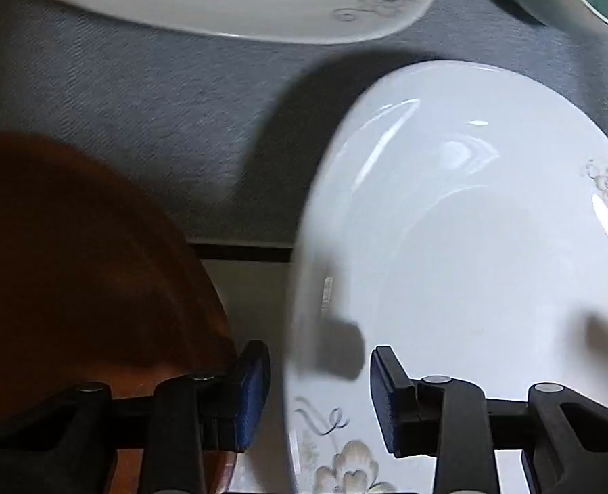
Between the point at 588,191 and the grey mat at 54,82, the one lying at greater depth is the point at 588,191.
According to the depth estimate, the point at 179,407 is 9 cm from the camera.
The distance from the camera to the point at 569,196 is 20 cm.
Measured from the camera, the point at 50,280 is 13 cm away.
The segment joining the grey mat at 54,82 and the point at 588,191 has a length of 22 cm.
